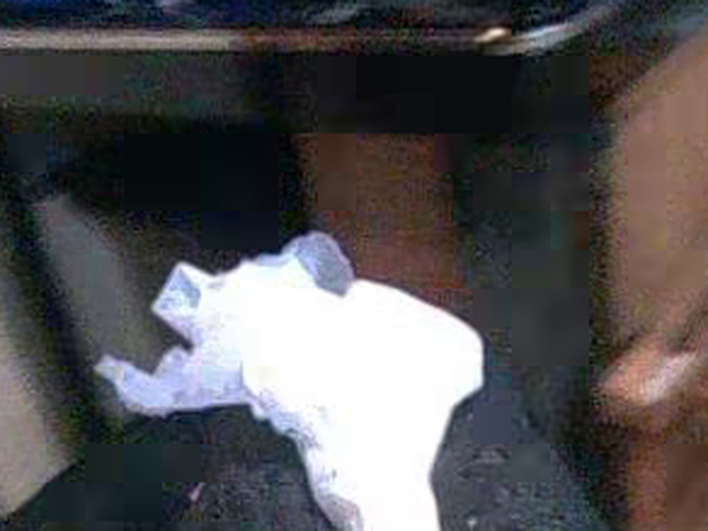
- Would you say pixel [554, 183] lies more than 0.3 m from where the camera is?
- yes
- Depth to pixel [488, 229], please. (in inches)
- 23.7 in
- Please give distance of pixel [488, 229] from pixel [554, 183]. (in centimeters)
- 5.8 cm
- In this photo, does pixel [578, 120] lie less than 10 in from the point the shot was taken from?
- no
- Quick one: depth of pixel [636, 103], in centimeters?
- 64.4 cm
